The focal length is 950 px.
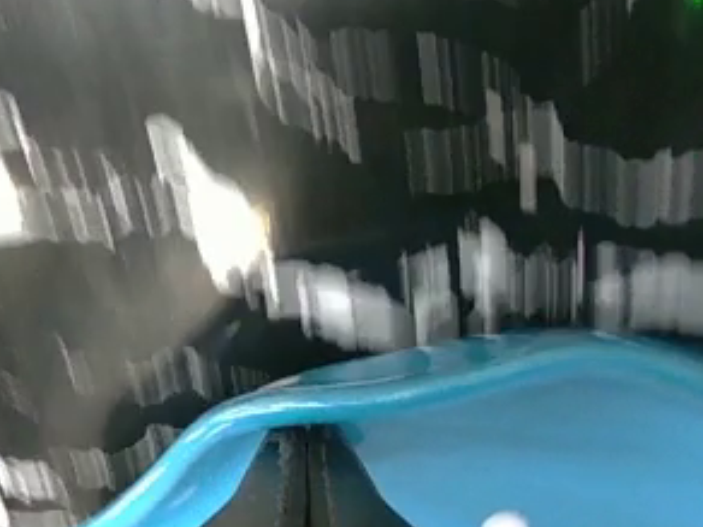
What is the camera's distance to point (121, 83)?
0.443 feet

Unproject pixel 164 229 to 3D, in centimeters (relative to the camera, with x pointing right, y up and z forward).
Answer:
(-2.9, 0.5, 14.5)

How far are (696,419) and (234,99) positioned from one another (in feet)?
0.28

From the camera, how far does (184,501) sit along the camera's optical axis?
149 millimetres

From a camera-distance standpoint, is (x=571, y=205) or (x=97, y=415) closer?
(x=571, y=205)

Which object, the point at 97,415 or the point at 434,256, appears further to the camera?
the point at 97,415

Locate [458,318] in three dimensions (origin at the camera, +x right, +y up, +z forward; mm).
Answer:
(17, -9, 148)

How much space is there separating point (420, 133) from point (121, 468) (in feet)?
0.27

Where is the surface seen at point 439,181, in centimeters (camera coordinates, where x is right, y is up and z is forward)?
(1.3, 1.2, 13.7)

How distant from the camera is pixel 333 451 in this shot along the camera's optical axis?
12.5 centimetres

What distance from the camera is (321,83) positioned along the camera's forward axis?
13.2 cm

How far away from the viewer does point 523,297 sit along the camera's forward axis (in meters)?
0.14

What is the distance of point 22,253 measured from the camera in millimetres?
150

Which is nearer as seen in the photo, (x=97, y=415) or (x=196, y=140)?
(x=196, y=140)

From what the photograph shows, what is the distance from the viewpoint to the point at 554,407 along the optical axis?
0.478 ft

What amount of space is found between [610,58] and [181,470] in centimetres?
8.7

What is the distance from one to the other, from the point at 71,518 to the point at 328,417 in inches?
2.66

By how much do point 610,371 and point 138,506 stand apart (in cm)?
7.7

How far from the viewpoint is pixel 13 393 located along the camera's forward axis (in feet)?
0.53

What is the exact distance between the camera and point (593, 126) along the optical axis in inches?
5.19

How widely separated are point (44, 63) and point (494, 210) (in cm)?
6.8
